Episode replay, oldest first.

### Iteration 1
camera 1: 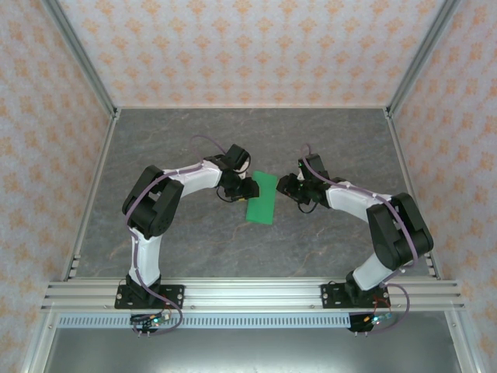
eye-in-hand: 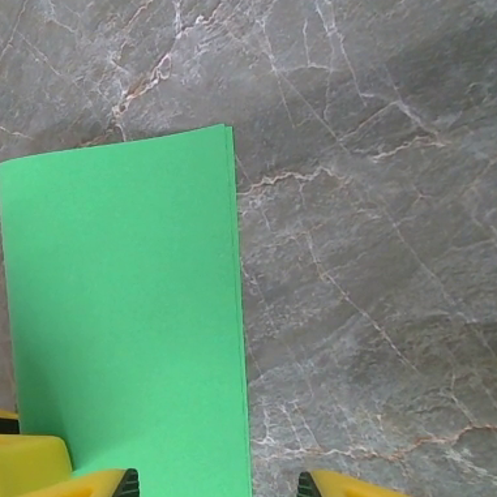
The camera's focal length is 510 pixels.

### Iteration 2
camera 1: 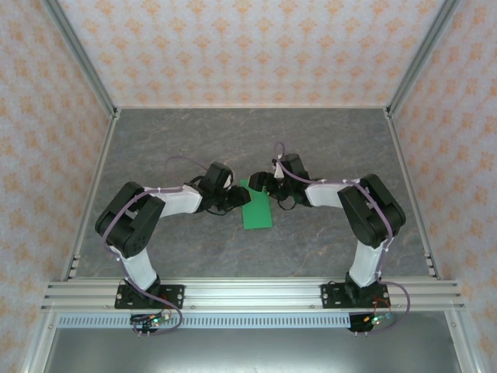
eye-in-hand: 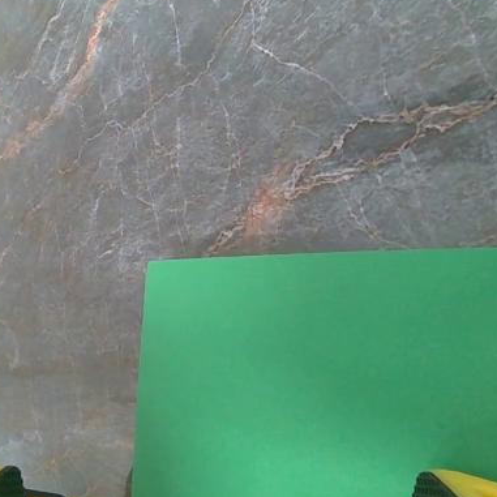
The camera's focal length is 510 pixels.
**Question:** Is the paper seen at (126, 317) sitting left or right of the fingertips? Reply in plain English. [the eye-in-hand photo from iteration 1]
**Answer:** Left!

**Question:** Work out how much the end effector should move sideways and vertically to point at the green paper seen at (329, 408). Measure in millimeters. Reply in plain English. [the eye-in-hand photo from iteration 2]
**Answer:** The move is 24 millimeters right and 3 millimeters up.

